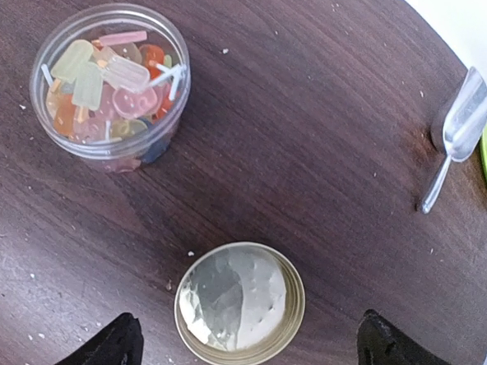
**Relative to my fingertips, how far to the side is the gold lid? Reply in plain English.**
Measured sideways from the fingers, the position of the gold lid is 0.2 in left.

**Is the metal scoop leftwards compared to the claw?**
no

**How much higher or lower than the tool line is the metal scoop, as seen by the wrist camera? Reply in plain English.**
Seen from the wrist camera, the metal scoop sits off the gripper axis vertically, at 2.0 in up.

